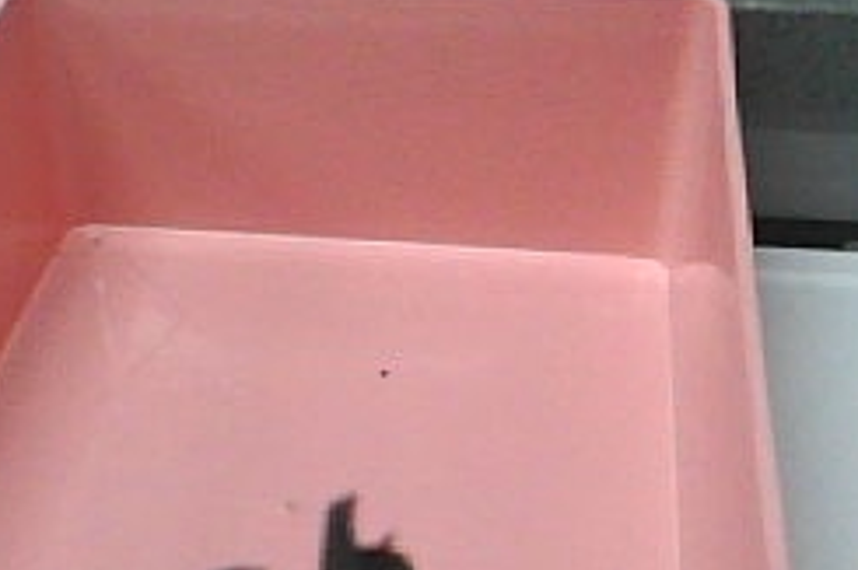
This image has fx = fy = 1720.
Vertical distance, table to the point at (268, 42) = 8 centimetres
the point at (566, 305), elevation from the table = 0 centimetres
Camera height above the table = 34 centimetres
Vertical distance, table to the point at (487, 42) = 9 centimetres
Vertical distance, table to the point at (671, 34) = 9 centimetres
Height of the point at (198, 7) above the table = 10 centimetres
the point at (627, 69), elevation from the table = 8 centimetres
